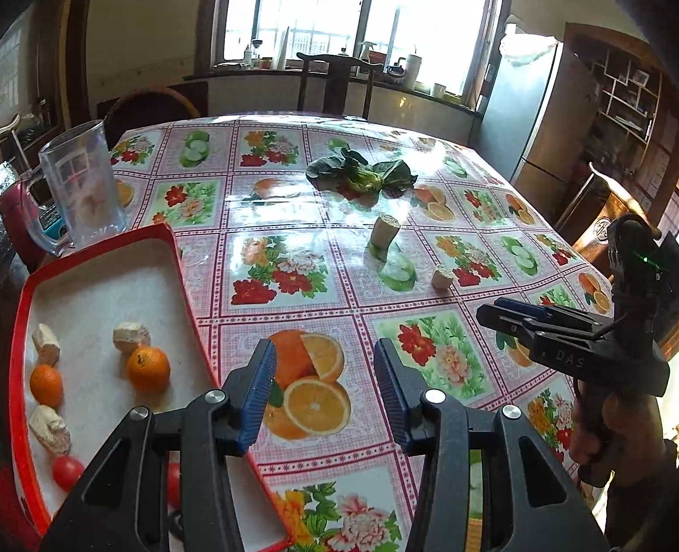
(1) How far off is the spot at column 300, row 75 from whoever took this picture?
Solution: 119.3 centimetres
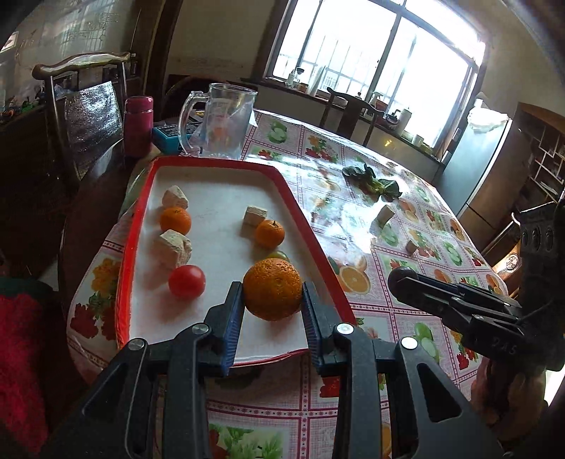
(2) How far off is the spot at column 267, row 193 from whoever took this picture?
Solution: 35.6 centimetres
